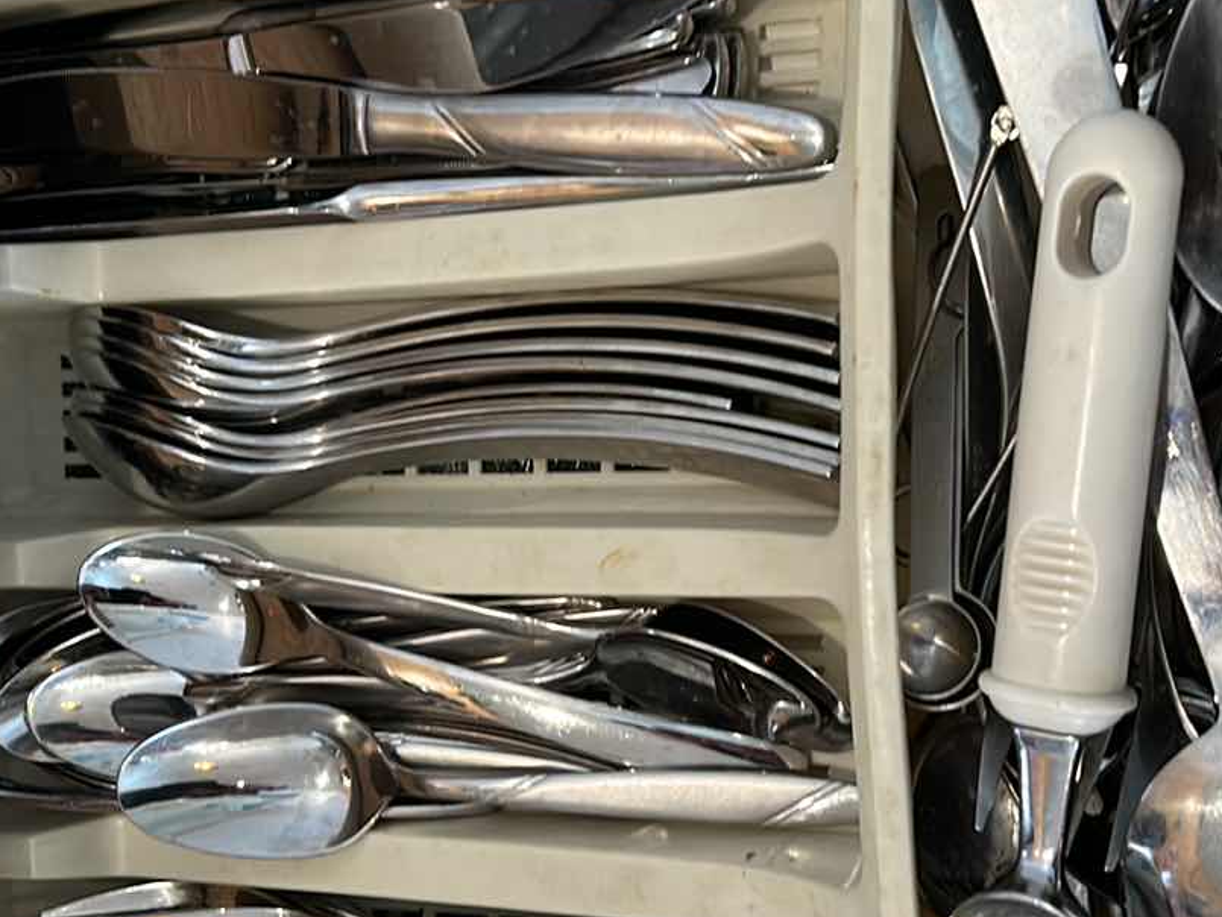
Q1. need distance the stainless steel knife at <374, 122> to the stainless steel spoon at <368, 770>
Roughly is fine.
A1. 14 cm

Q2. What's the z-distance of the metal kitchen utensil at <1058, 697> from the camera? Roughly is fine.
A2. 42 cm

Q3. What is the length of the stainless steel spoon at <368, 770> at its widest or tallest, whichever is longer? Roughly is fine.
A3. 16 cm

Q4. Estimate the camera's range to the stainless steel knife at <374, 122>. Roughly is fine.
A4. 49 cm

